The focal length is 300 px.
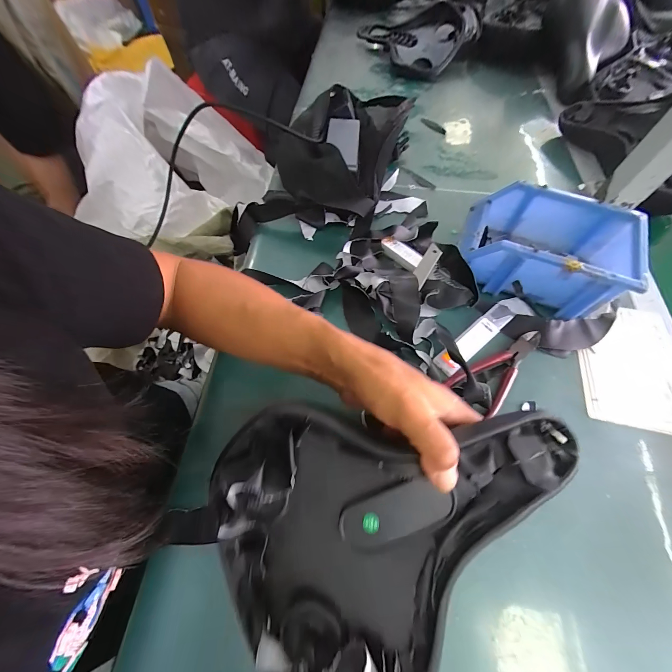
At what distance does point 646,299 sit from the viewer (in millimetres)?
375

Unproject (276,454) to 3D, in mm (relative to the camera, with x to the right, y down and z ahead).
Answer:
(-40, 79, 198)

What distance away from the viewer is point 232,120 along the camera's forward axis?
110.1cm

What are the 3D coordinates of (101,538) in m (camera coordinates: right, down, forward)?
(-0.129, 0.111, 0.163)

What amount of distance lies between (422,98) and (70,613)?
0.879 meters

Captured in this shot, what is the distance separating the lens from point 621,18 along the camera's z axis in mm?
612

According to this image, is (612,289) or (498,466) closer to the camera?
(498,466)

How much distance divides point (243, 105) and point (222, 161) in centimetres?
21.3

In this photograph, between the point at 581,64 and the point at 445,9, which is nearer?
the point at 581,64

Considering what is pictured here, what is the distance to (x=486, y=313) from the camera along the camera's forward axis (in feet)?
1.130

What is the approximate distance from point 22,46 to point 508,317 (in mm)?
1599

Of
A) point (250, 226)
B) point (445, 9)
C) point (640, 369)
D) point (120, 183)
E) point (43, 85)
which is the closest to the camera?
point (640, 369)

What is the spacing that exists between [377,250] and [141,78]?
3.824 ft

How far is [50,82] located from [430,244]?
147.4 centimetres

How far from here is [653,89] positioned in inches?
21.72

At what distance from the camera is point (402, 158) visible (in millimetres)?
511

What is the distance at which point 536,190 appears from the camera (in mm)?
361

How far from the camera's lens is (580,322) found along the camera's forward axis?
352mm

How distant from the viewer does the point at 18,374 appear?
13.6cm

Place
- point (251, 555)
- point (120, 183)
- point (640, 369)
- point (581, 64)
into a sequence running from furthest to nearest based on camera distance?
point (120, 183)
point (581, 64)
point (640, 369)
point (251, 555)

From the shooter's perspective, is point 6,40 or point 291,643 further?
point 6,40

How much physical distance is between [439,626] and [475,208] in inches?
16.98

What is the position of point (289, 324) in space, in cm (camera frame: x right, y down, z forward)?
(-3.7, -0.9, 23.7)
